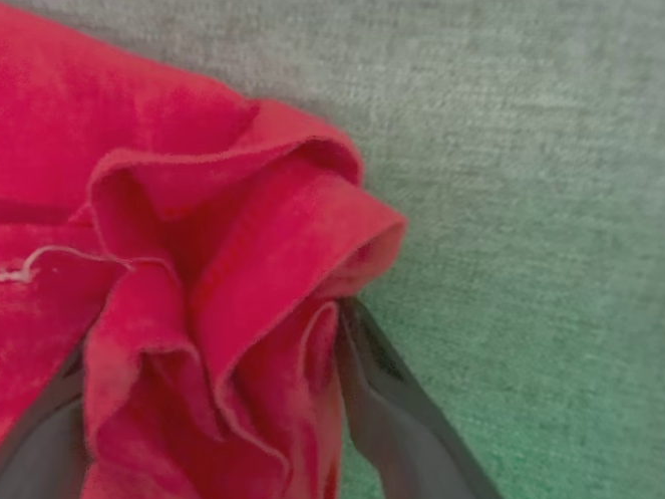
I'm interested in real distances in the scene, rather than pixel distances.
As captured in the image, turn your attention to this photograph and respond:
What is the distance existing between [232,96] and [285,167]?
0.048ft

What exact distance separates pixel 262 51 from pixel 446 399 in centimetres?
6.9

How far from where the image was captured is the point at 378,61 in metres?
0.08

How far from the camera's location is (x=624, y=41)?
83mm

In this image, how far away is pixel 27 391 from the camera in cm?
9.1

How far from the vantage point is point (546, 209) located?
87mm

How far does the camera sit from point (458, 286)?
90 millimetres

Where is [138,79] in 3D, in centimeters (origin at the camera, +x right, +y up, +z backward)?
(-3.3, 2.9, -8.0)

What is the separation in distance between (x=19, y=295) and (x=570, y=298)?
0.334 feet

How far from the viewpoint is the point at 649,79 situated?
0.08 m

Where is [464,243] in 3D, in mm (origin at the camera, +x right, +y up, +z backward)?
(21, 1, -88)

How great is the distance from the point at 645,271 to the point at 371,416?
1.95 inches

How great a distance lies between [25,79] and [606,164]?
0.318ft

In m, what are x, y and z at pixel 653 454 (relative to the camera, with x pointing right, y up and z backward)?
(0.055, -0.036, -0.096)

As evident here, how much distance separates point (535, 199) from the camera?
87 millimetres

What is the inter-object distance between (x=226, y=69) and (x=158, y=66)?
0.01 meters

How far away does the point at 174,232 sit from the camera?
0.09 metres

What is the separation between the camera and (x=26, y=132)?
0.266 feet
